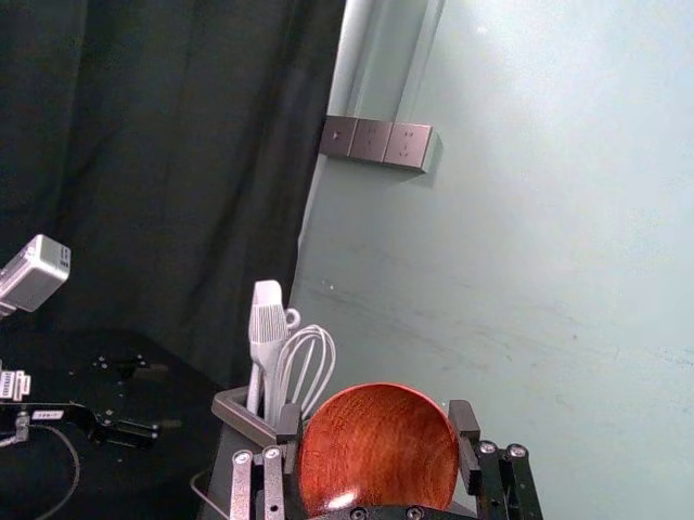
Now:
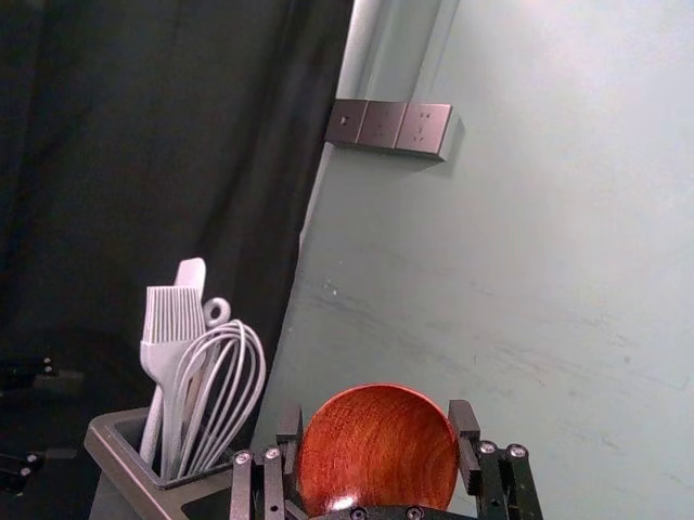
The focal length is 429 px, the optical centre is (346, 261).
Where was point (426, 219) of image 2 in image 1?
[411, 223]
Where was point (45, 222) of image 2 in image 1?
[78, 237]
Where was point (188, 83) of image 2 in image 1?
[199, 108]
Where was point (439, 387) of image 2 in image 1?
[427, 366]
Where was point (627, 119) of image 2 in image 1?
[573, 143]
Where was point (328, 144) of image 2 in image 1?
[321, 155]
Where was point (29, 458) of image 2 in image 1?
[154, 427]
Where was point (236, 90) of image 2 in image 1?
[241, 111]
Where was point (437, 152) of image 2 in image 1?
[420, 166]
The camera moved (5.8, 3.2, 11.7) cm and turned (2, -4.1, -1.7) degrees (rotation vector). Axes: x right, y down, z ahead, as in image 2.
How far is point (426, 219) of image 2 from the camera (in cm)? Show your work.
Match in image 1: (411, 223)
Lens distortion: small
Corrected for the turn = (411, 223) rotated by (-2, 4.1, 1.7) degrees = (443, 240)
Parallax in y = 240 - 219 = 21 px
Pixels from centre = 240 - 261 = -21 px
Depth = (focal length * move down - pixels from centre * move ahead) / parallax = (429 * 3.2 - (-21) * 11.7) / 21 = (1372.8 - (-245.7)) / 21 = 1618.5 / 21 = 77.1 cm
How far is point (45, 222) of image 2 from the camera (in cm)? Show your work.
Match in image 1: (78, 237)
Lens distortion: small
Corrected for the turn = (78, 237) rotated by (-2, 4.1, 1.7) degrees = (120, 246)
Parallax in x = 120 - 45 = 75 px
Pixels from centre = 120 - 346 = -226 px
Depth = (focal length * move right - pixels from centre * move ahead) / parallax = (429 * 5.8 - (-226) * 11.7) / 75 = (2488.2 - (-2644.2)) / 75 = 5132.4 / 75 = 68.4 cm
